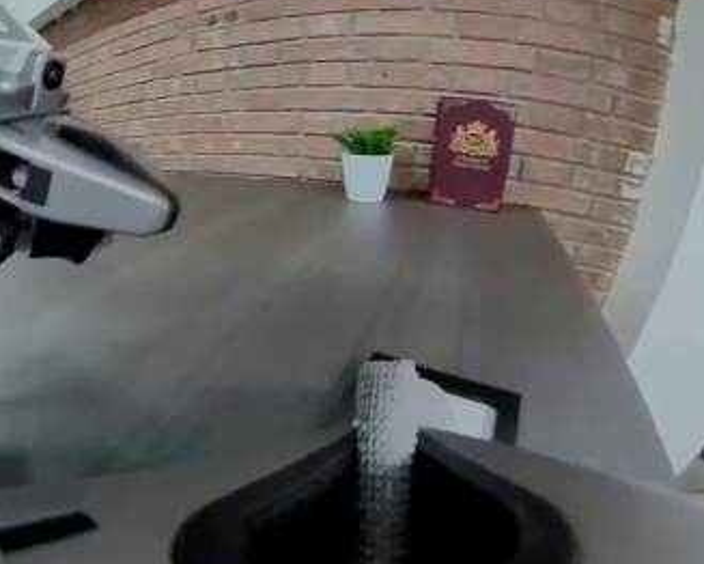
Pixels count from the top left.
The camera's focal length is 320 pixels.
Can you estimate how far the grey textured cloth @ (382, 401) is from the dark red book @ (474, 156)?
about 62.4 centimetres
What's the camera depth reading for the dark red book @ (474, 156)?
about 59.4 centimetres
Find the depth of the grey textured cloth @ (382, 401).
about 9.3 centimetres
camera to pixel (156, 250) distance pls
about 44.9 centimetres
Work out whether pixel (431, 356) or pixel (429, 313) is the more distant one.
pixel (429, 313)
i need the depth for pixel (640, 117)
about 49.2 centimetres
camera to pixel (143, 459) distance pls
about 17.3 centimetres
Give me the depth of pixel (252, 425).
about 20.1 centimetres
